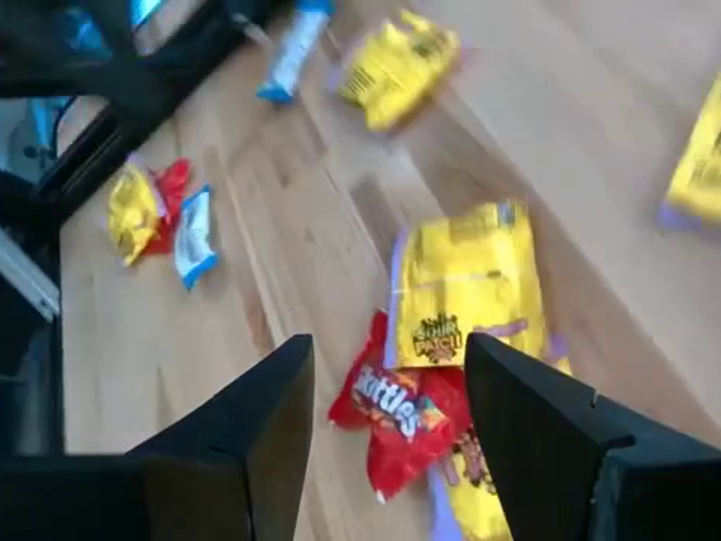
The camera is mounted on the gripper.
Question: Please estimate how far the point at (361, 188) lies from the point at (265, 117).
a. 13 cm
b. 7 cm
Answer: a

Question: Measure how far the point at (413, 495) and the point at (536, 423) are from each other.
a. 18 cm
b. 37 cm
c. 12 cm
d. 26 cm
Answer: a

Question: Please report the distance between the lens and the point at (457, 361).
a. 11 cm
b. 22 cm
Answer: b

Question: Need depth of the point at (278, 466) from the camera.
a. 1 cm
b. 4 cm
c. 2 cm
d. 7 cm
Answer: d

Question: Calculate the distance from the point at (278, 466) to the point at (457, 361).
a. 28 cm
b. 16 cm
Answer: b

Question: Pick the farther one: the point at (413, 495) or the point at (361, 188).
a. the point at (361, 188)
b. the point at (413, 495)
Answer: a

Question: Which object has the greater depth, the point at (367, 108) or the point at (265, 117)?
a. the point at (367, 108)
b. the point at (265, 117)
Answer: b

